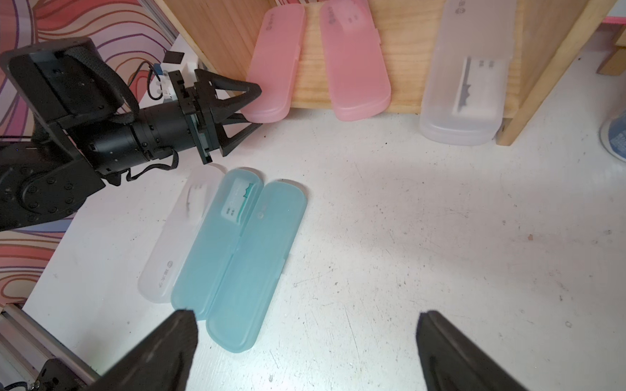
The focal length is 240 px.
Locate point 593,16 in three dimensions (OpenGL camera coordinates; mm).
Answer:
(192, 115, -163)

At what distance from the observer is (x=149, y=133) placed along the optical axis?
0.887 ft

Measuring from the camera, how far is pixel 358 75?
0.307 metres

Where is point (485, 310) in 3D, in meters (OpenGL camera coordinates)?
(0.180, -0.111, -0.255)

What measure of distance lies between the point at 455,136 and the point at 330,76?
0.175m

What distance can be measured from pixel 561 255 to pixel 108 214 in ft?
2.346

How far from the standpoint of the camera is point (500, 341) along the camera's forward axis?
243 mm

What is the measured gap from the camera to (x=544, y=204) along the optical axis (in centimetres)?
27.1

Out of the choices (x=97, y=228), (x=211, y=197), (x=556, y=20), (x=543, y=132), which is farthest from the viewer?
(x=97, y=228)

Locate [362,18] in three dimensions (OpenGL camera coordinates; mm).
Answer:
(72, 243, -346)

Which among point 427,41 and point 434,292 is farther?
point 427,41

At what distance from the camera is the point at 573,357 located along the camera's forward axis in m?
0.225

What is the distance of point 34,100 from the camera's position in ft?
0.650

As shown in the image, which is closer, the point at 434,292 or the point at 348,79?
the point at 434,292

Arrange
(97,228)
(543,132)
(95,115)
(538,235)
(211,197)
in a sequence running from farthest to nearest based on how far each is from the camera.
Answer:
(97,228) → (211,197) → (543,132) → (538,235) → (95,115)

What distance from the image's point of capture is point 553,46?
19.5 cm

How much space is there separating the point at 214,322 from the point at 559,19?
1.511ft

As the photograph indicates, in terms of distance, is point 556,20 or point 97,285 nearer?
point 556,20

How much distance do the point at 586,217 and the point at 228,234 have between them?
0.436m

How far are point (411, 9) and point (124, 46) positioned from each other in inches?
26.95

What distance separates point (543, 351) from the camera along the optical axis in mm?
232

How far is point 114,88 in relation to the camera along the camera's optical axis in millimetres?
235

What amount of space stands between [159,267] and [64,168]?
209 mm
